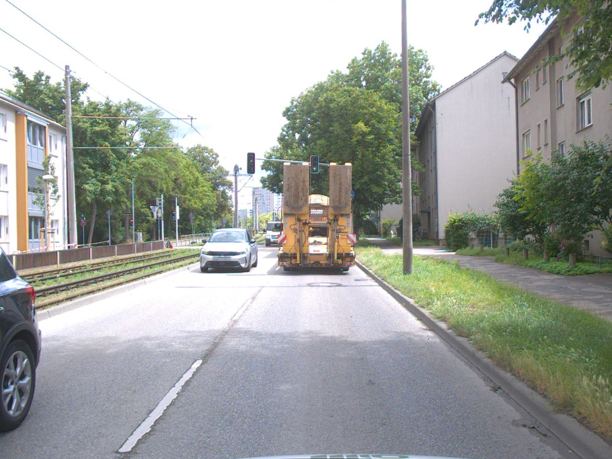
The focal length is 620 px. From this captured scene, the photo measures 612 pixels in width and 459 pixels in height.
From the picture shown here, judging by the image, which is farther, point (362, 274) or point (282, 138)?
point (282, 138)

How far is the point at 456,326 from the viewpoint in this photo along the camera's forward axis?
858cm

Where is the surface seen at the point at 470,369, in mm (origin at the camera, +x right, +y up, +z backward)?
(1786, -1451, -6652)

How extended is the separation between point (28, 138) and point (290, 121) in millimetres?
23028

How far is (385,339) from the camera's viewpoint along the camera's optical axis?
848 cm

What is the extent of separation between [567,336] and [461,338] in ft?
4.31

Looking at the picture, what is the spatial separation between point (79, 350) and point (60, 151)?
120 ft

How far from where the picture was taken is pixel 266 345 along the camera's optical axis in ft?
26.5

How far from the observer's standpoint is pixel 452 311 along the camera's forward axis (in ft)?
31.1

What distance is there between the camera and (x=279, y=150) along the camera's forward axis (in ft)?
161

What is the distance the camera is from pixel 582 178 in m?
17.5

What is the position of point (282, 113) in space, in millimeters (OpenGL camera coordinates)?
(-1949, 9176, -51452)

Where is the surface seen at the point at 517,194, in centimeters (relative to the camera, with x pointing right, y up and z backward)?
(722, 116, -2084)

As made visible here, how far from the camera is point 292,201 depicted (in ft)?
64.3

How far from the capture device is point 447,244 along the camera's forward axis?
41.9 metres

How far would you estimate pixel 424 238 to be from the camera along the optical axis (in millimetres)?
51067

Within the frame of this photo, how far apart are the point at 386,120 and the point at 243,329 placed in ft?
105

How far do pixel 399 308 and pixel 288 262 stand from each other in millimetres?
8469

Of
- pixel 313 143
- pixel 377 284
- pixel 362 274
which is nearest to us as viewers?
pixel 377 284

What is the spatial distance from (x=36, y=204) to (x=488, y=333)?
30301 millimetres

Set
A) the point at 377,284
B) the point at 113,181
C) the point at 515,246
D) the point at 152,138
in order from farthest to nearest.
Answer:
the point at 152,138 → the point at 113,181 → the point at 515,246 → the point at 377,284

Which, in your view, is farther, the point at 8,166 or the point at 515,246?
the point at 8,166

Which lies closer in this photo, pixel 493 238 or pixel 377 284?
pixel 377 284
